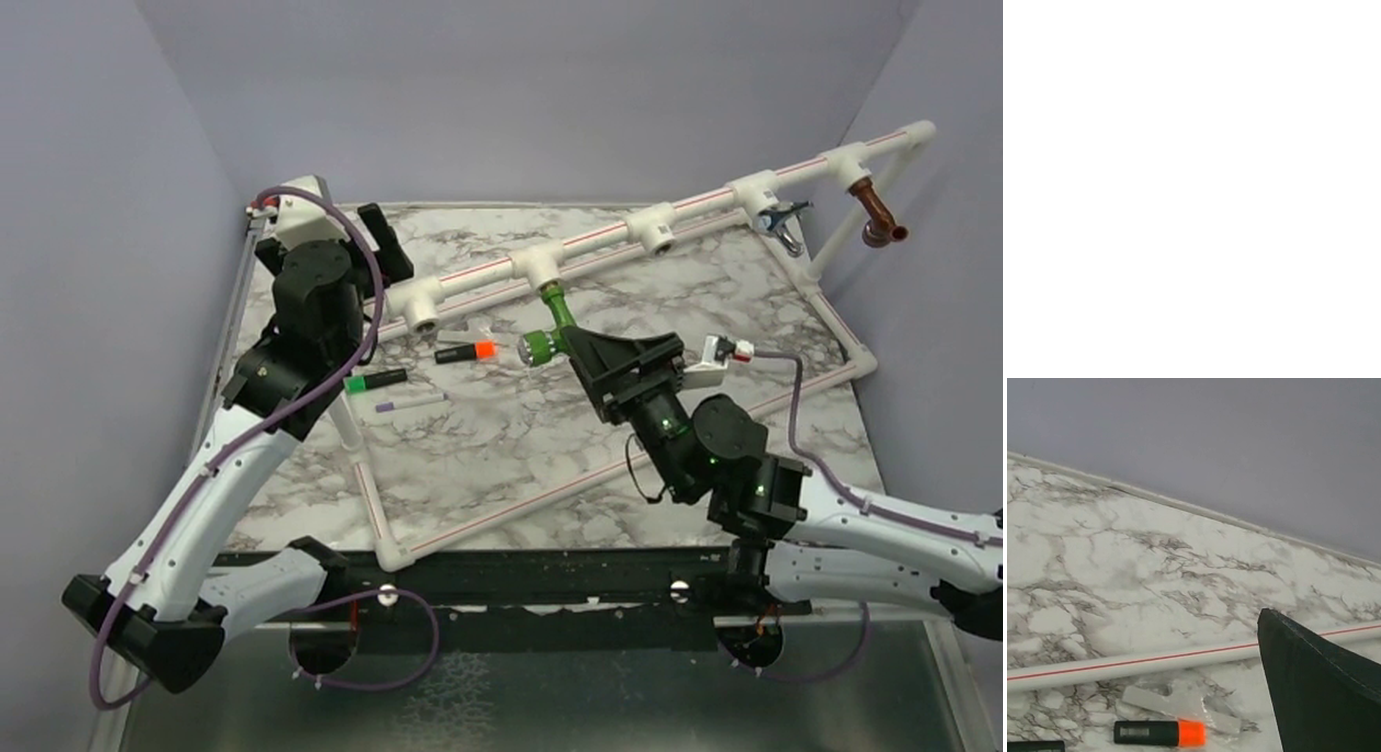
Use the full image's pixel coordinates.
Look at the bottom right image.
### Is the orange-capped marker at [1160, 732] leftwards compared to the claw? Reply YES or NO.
NO

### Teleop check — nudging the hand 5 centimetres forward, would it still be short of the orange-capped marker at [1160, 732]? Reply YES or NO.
YES

